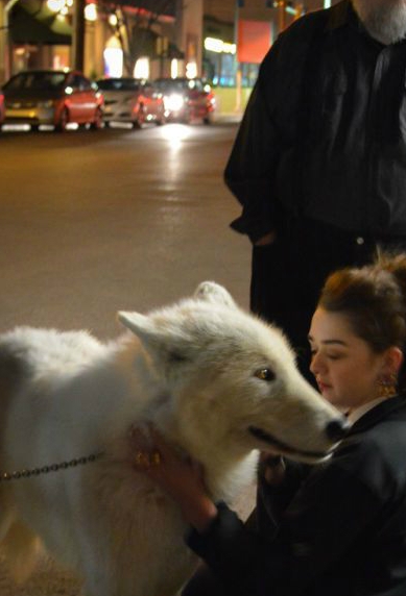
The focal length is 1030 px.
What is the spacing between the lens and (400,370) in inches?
110

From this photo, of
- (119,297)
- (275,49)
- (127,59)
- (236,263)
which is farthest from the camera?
(127,59)

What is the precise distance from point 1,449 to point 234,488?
96cm

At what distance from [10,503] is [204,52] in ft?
236

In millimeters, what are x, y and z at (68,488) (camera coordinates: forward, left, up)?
(2849, 375, -530)

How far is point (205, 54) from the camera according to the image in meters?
73.7

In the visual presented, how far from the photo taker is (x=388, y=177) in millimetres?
3551

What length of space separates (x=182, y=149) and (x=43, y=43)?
70.1ft

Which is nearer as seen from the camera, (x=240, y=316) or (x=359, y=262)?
(x=240, y=316)

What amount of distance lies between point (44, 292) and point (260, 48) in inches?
2321

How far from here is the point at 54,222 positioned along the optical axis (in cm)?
1348

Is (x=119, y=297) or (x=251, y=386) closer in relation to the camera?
(x=251, y=386)

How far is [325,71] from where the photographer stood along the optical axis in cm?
365

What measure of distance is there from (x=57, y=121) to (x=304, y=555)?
1214 inches

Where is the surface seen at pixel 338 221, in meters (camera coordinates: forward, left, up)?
(3.66, -0.48, 0.27)

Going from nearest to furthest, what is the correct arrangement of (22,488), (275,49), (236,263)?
1. (22,488)
2. (275,49)
3. (236,263)

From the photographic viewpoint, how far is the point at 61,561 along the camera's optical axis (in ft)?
10.0

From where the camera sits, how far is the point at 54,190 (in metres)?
17.0

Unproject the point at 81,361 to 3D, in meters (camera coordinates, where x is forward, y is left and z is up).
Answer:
(3.25, 0.38, -0.20)

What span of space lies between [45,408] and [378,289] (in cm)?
104

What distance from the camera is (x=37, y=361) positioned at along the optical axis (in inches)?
130

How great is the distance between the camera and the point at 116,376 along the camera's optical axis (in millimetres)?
2720
